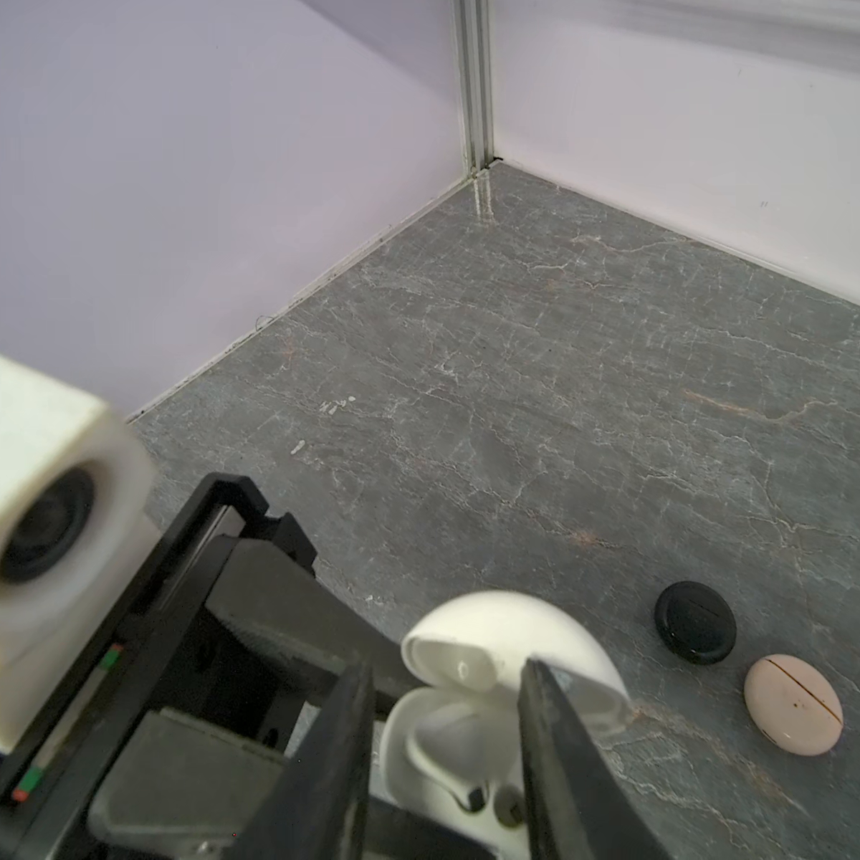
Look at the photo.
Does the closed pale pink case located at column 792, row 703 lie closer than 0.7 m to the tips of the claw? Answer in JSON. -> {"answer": true}
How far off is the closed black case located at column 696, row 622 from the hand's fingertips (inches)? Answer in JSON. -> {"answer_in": 11}
